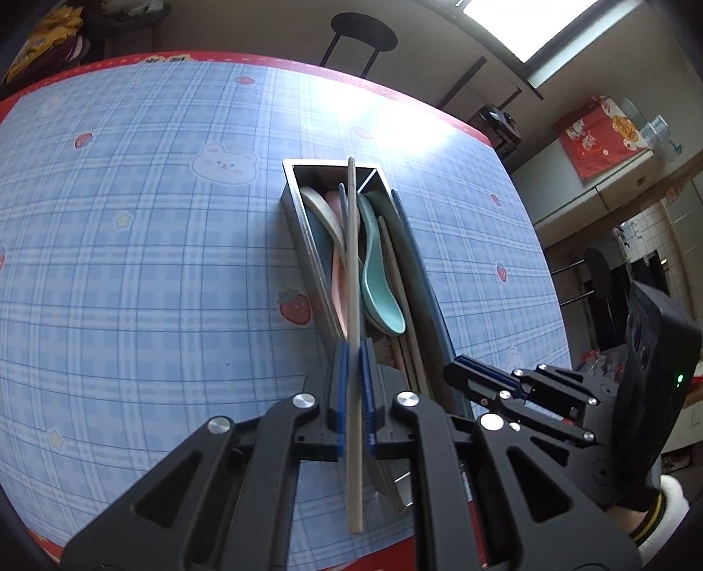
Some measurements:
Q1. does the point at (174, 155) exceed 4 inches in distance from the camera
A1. Yes.

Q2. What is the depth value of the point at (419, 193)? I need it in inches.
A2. Approximately 12.7 inches.

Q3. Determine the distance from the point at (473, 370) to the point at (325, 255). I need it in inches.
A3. Approximately 5.4 inches.

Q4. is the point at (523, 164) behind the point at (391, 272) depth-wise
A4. Yes.

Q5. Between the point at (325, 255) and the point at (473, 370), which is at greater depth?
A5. The point at (325, 255).

